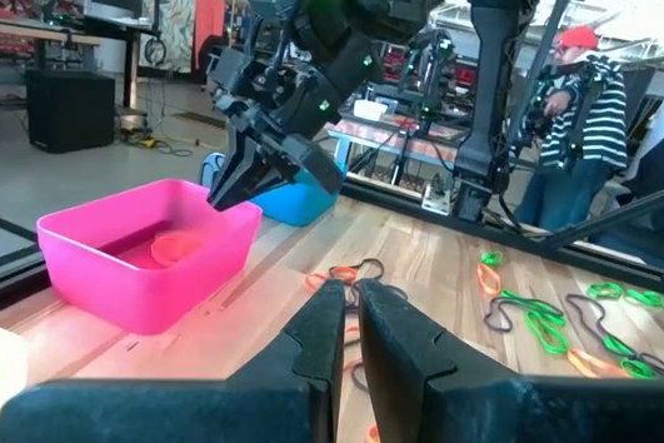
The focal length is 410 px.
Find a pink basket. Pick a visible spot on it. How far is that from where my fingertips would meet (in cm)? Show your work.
Where the fingertips would meet: at (355, 300), depth ≈ 11.0 cm
Pink basket: at (110, 279), depth ≈ 30.3 cm
Forward = object depth - fingertip depth = 30.3 - 11.0 = 19.3 cm
Right of the fingertips ≈ -16.5 cm
Down from the fingertips ≈ 1.9 cm
Total distance = √(forward² + right² + down²) = √(19.3² + (-16.5)² + 1.9²) = 25.5 cm
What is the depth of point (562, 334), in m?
0.465
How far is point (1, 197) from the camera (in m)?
2.266
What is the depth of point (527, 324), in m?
0.469
